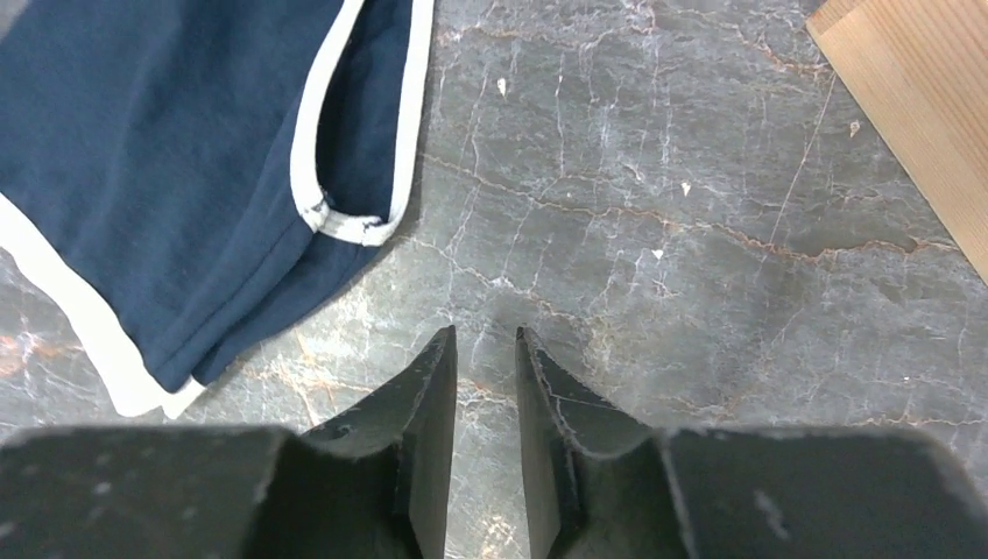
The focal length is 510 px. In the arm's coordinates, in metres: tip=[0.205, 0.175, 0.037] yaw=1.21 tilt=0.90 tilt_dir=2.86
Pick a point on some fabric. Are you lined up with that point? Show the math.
Fabric: at (211, 119)
Where the gripper would land if lowered straight down: (495, 329)
Error right in the image: about -0.098 m
Error up in the image: about 0.073 m
Image right, in the arm's axes = (cos(yaw), sin(yaw)) = (cos(1.21), sin(1.21)) = (0.353, 0.936)
Image up, in the arm's axes = (-sin(yaw), cos(yaw)) = (-0.936, 0.353)
Move = error right * image right + error up * image up = -0.098 * (0.353, 0.936) + 0.073 * (-0.936, 0.353) = (-0.103, -0.066) m
New position = tip + move = (0.205, 0.175) + (-0.103, -0.066) = (0.102, 0.109) m
Length of the move = sqrt((-0.103)^2 + (-0.066)^2) = 0.122 m
Lined up (within 0.02 m)? 0.122 >= 0.02, so no
